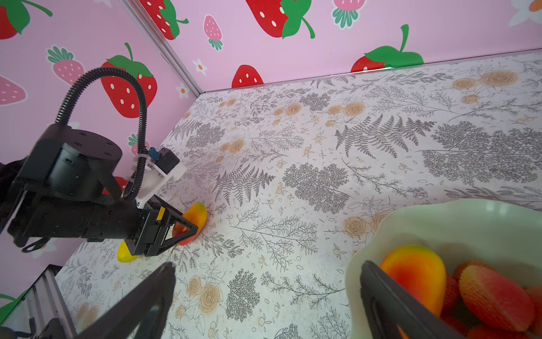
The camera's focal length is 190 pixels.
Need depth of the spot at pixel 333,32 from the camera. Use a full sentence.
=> The camera is separated from the spot at pixel 333,32 by 45.3 cm.
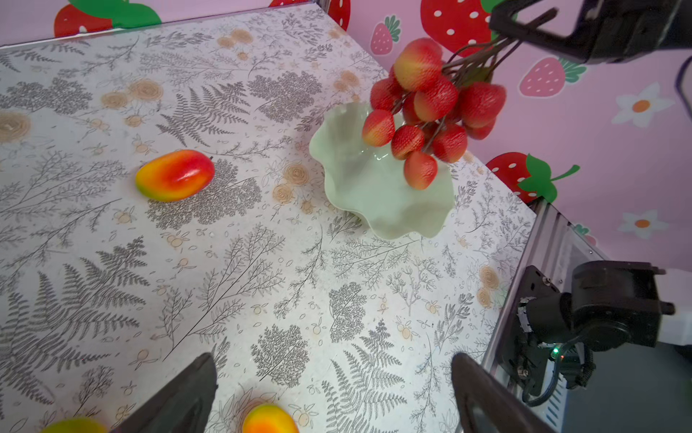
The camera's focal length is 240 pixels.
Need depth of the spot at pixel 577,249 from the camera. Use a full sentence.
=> The camera is separated from the spot at pixel 577,249 by 50.7 cm.
